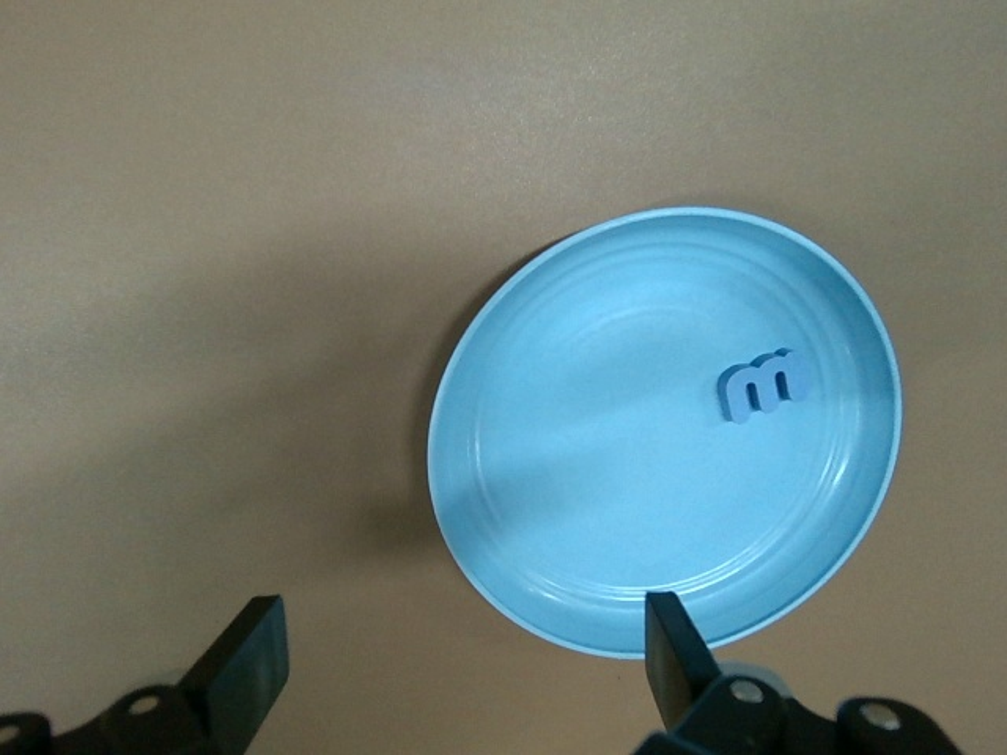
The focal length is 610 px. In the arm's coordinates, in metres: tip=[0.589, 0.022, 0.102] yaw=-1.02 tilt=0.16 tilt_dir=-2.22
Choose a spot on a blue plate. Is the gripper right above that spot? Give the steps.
Blue plate: pixel (669, 405)
Where the gripper would land: (465, 465)
Gap right in the picture ≈ 0.089 m
Gap up in the picture ≈ 0.021 m
Picture right, in the arm's axes = (cos(yaw), sin(yaw)) = (cos(-1.02), sin(-1.02)) = (0.523, -0.852)
Picture up, in the arm's axes = (-sin(yaw), cos(yaw)) = (0.852, 0.523)
Move = gap right × picture right + gap up × picture up = 0.089 × (0.523, -0.852) + 0.021 × (0.852, 0.523) = (0.064, -0.065) m
New position = tip + move = (0.589, 0.022) + (0.064, -0.065) = (0.653, -0.043) m
Distance to move = √(0.064² + (-0.065)²) = 0.091 m
Lined up (within 0.02 m)? 0.091 ≥ 0.02, so no
